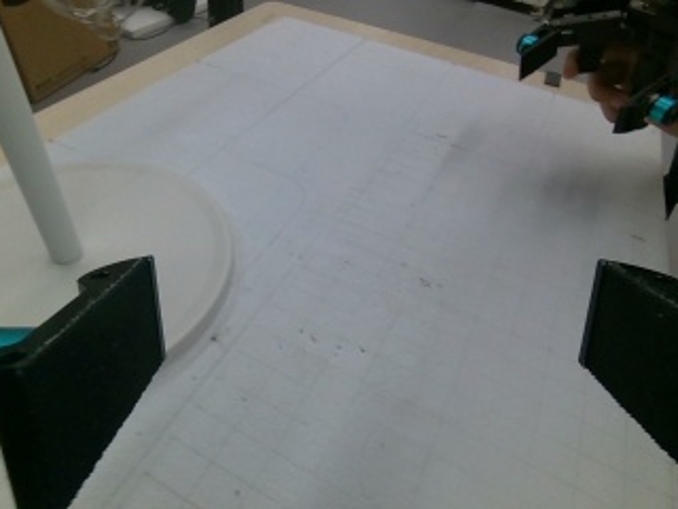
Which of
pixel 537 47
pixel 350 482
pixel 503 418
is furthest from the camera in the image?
pixel 537 47

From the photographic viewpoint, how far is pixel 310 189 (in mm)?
382

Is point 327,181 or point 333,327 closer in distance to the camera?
point 333,327

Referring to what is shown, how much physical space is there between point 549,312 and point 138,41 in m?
2.166

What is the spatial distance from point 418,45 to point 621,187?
0.361 meters

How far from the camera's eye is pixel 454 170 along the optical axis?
1.396 ft

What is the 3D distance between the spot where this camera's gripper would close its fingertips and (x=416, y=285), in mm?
212

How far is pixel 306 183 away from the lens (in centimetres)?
38.7

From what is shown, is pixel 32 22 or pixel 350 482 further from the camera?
pixel 32 22

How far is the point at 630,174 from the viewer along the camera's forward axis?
45.4 centimetres

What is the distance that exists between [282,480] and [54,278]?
181 millimetres

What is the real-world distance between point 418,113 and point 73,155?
1.104ft

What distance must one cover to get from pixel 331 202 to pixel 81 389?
1.024 feet

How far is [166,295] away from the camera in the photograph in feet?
0.897

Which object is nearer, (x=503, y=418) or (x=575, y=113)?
(x=503, y=418)

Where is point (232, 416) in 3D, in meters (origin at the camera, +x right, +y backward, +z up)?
(-0.056, -0.237, -0.084)

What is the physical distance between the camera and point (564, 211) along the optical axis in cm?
40.1

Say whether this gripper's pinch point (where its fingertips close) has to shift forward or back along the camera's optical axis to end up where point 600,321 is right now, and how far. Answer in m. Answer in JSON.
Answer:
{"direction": "back", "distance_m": 0.021}

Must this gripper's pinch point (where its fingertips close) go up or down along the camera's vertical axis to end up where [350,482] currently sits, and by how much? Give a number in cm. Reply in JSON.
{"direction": "down", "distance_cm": 10.3}

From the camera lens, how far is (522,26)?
2.759 m

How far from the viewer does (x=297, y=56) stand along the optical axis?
22.11 inches

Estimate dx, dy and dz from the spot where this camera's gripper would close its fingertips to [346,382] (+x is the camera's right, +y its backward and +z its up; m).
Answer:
(-0.003, -0.147, -0.066)

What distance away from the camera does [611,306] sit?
8.9 centimetres

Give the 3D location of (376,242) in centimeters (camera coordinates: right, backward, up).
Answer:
(2.7, -34.5, 0.9)

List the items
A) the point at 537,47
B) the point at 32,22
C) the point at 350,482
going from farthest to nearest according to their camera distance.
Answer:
the point at 32,22 > the point at 537,47 > the point at 350,482

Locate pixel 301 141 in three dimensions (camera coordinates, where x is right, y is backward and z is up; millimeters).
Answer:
(-35, -432, 107)

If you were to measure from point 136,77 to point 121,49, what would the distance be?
168.2 cm
